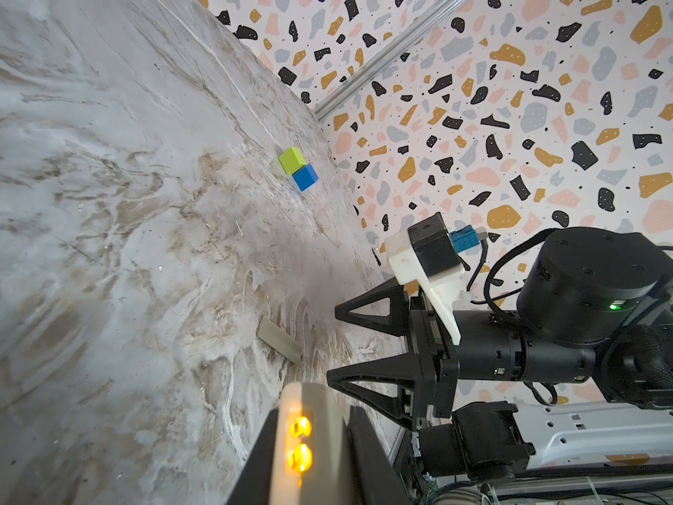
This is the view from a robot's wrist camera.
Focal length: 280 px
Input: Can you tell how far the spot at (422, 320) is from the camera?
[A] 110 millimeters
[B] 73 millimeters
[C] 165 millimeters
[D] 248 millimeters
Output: D
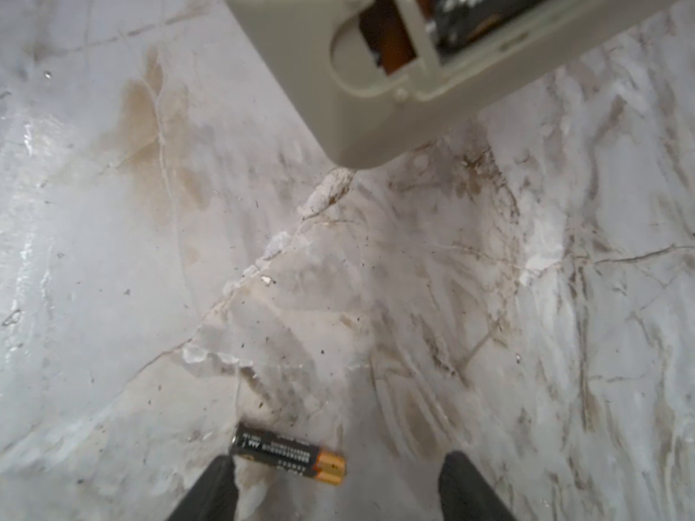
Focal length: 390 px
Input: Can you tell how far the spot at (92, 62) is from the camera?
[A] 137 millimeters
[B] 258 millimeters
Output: A
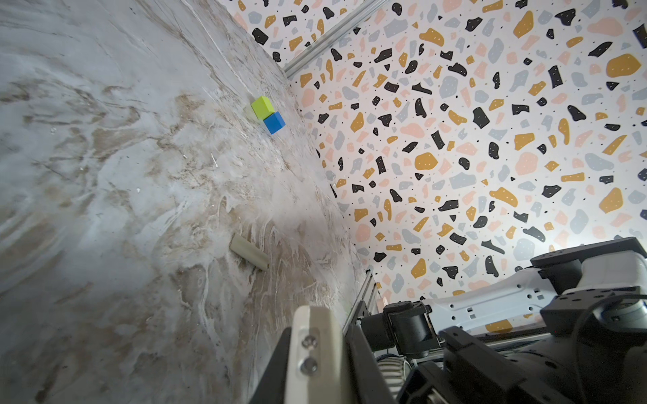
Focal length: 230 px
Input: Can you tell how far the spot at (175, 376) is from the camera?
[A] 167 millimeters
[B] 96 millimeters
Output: A
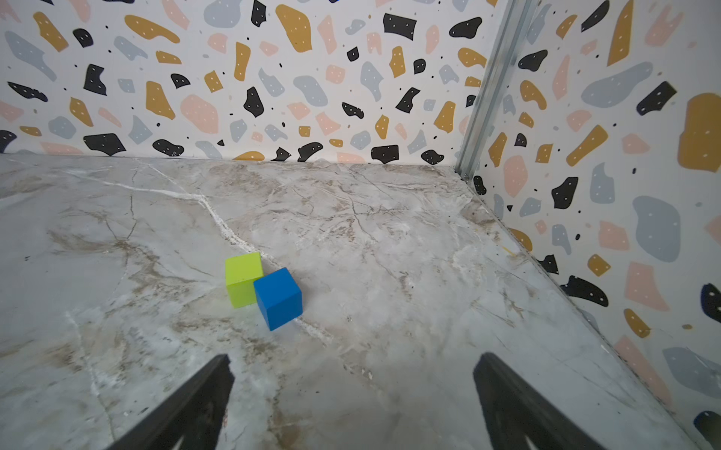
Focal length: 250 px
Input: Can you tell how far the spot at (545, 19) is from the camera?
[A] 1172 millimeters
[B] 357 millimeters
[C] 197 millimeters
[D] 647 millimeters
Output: B
